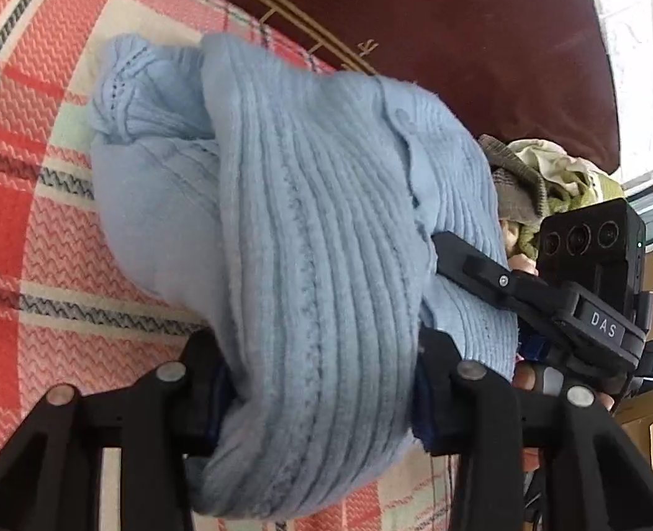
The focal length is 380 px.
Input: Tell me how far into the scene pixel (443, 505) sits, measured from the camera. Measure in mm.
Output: 261 millimeters
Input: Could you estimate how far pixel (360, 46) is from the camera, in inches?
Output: 10.7 inches
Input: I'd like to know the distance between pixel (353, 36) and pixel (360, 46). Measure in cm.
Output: 1.3 centimeters
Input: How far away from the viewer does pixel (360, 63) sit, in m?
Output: 0.288 meters
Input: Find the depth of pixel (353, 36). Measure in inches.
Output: 10.3 inches
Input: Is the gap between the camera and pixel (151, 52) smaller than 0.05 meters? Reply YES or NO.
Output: NO
